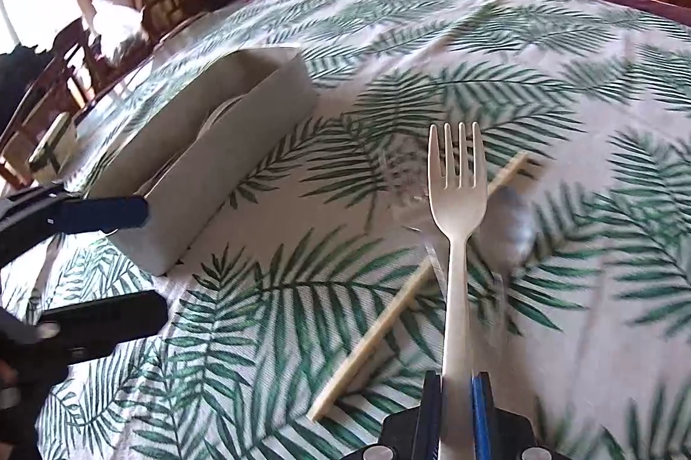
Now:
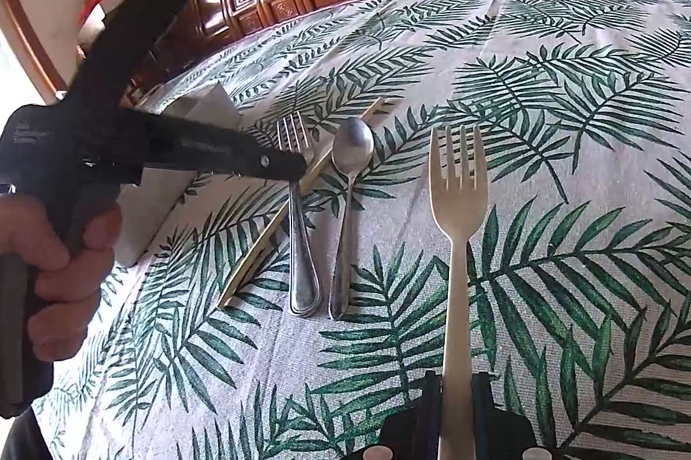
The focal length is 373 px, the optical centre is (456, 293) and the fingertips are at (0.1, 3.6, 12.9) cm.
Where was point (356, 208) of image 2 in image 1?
[512, 331]
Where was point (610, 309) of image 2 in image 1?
out of view
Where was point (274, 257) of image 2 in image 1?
[395, 368]
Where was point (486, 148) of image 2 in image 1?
[655, 285]
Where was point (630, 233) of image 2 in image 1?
out of view
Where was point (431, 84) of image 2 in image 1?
[584, 151]
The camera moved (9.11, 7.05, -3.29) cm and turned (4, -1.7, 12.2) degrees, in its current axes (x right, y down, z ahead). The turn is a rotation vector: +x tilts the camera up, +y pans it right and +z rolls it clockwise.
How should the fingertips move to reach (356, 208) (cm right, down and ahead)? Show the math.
In image 1: (512, 331)
Lens distortion: small
Corrected for the turn = (512, 331) rotated by (-4, 1.7, -12.2) degrees = (533, 343)
Disparity in x = 533 − 356 = 177 px
Pixels from centre = 533 − 456 = 77 px
Depth = (focal length × move right − pixels from centre × move ahead) / disparity = (373 × 9.11 − 77 × (-3.29)) / 177 = (3398.03 − (-253.33)) / 177 = 3651.36 / 177 = 20.6 cm
Right of the camera ≈ -5.7 cm
Down from the camera ≈ -4.9 cm
From the fingertips = (right, down, depth) − fingertips = (-5.7, -4.9, 20.6) − (0.1, 3.6, 12.9) = (-5.8, -8.5, 7.7) cm
Would closing now pinch that exact spot? no
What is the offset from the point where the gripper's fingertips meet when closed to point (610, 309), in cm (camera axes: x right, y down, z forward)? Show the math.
In image 1: out of view, so can't triangulate
Estimated depth ≈ 14.3 cm
Right of the camera ≈ 6.3 cm
Down from the camera ≈ 0.7 cm
From the fingertips = (right, down, depth) − fingertips = (6.3, 0.7, 14.3) − (0.1, 3.6, 12.9) = (6.2, -2.9, 1.4) cm
Would closing now pinch that exact spot? no
